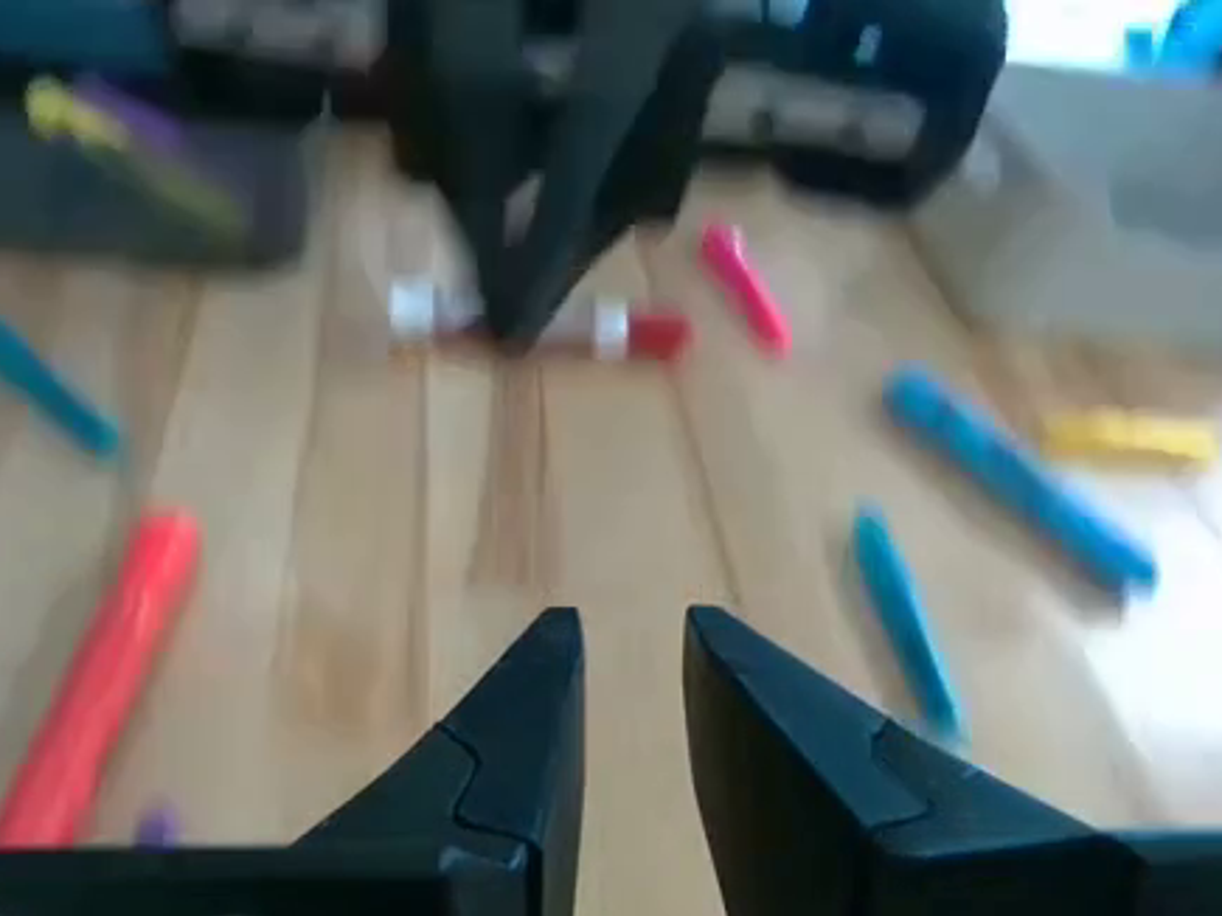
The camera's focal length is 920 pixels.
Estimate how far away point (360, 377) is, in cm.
34.0
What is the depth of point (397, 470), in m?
0.31
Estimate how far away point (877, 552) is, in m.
0.31
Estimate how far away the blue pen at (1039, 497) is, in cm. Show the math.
Actual span ~ 11.9 cm
Edges: (890, 378), (1149, 585)
Apparent span = sqrt((1149 - 890)**2 + (585 - 378)**2) = 332 px
Distance = focal length * actual span / apparent span = 920 * 11.9 / 332 = 33.0 cm
